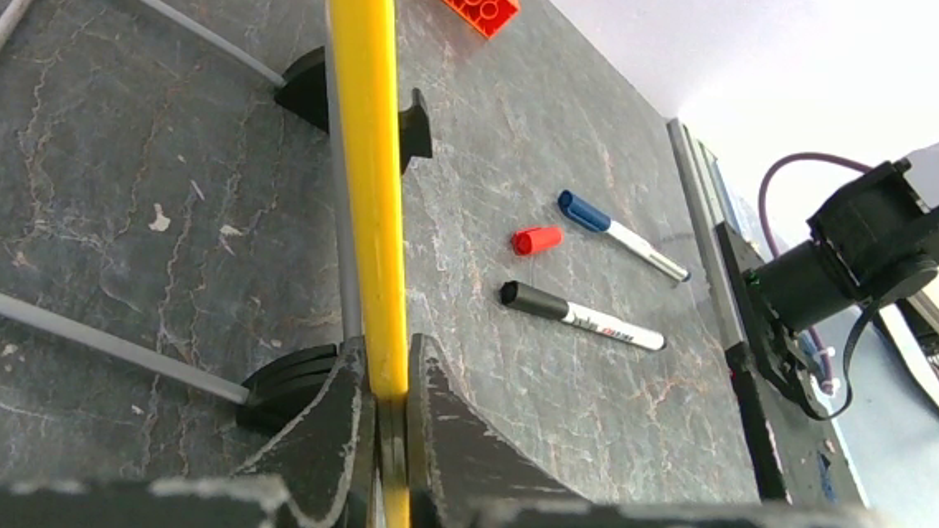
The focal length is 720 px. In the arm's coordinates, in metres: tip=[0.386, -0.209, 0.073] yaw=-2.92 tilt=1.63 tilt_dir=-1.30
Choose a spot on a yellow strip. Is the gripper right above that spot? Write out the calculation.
Yellow strip: pixel (362, 109)
Where the gripper would land: (241, 473)
Gap right in the picture ≈ -0.049 m (measured parallel to the ground, though from here the point appears right of the landing spot)
Gap up in the picture ≈ -0.029 m (measured parallel to the ground, though from here the point appears above the landing spot)
Picture right, in the arm's axes = (cos(yaw), sin(yaw)) = (cos(-2.92), sin(-2.92)) = (-0.976, -0.220)
Picture up, in the arm's axes = (-sin(yaw), cos(yaw)) = (0.220, -0.976)
Move = gap right · picture right + gap up · picture up = -0.049 · (-0.976, -0.220) + (-0.029) · (0.220, -0.976) = (0.041, 0.039) m
Goal = tip + move = (0.386, -0.209) + (0.041, 0.039) = (0.427, -0.170) m
Distance to move = √(0.041² + 0.039²) = 0.057 m
Lined up (within 0.02 m)? 0.057 ≥ 0.02, so no
